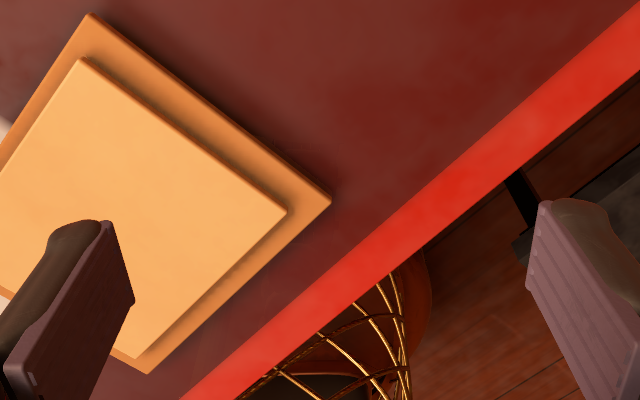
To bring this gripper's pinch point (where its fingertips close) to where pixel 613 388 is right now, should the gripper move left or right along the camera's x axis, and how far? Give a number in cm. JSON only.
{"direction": "right", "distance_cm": 5.0}

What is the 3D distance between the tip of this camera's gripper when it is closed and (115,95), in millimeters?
228

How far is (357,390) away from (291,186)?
89.7 cm

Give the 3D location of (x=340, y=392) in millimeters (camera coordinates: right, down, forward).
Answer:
(29, 269, 794)

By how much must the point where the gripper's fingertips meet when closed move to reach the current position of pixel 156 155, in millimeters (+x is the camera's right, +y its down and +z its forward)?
(-99, -39, 203)

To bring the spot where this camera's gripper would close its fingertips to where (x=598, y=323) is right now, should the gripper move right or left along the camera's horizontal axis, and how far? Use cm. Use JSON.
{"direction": "right", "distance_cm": 4.8}

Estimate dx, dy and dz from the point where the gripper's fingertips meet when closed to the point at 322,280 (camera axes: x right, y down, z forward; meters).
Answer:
(0.000, 0.048, 0.287)

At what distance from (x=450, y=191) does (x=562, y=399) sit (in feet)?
4.718

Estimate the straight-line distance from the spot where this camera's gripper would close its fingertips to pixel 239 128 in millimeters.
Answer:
221

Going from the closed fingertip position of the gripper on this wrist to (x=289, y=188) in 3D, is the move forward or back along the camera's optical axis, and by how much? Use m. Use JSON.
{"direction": "forward", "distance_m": 0.226}

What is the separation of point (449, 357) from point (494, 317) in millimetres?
170

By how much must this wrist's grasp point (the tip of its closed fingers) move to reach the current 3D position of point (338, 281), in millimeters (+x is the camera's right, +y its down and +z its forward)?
(12, 49, 287)

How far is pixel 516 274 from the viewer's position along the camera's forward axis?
134.0cm

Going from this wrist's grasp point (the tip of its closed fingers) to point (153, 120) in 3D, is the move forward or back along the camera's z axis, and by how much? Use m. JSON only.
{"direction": "forward", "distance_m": 0.191}

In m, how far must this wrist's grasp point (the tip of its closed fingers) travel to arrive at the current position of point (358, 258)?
0.279

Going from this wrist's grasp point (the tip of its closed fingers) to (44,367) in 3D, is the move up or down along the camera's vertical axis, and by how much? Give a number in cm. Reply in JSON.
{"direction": "down", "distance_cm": 1.7}

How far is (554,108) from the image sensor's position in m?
0.350

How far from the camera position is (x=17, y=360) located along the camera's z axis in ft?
0.310

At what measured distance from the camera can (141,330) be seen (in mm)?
415

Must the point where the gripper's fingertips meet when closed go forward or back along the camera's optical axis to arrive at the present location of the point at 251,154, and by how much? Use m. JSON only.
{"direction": "forward", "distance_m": 0.214}
